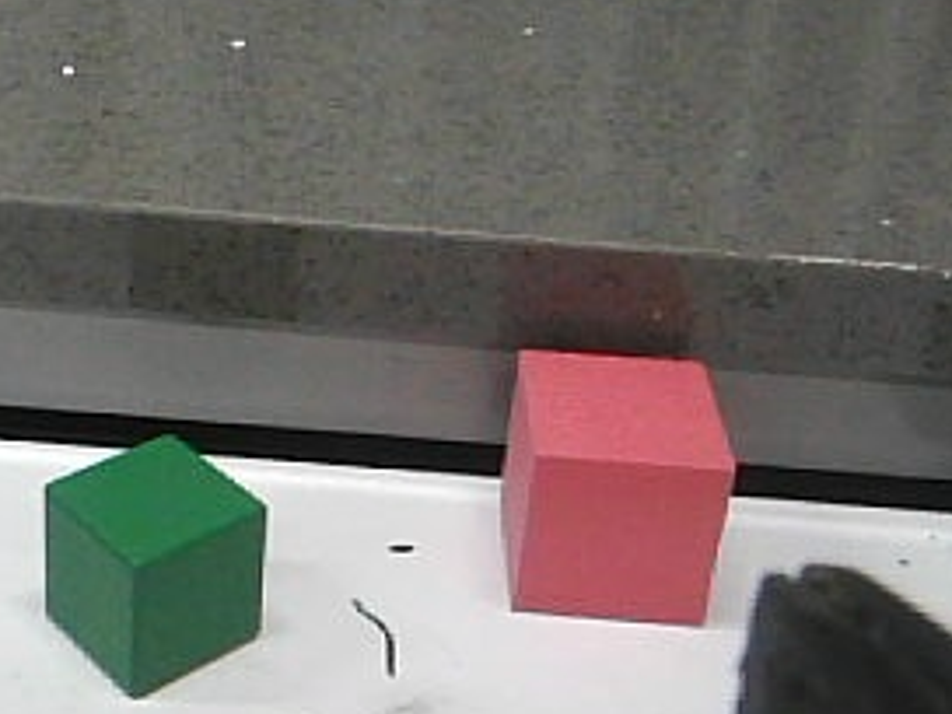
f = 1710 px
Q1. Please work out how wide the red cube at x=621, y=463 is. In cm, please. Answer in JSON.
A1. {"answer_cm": 7}

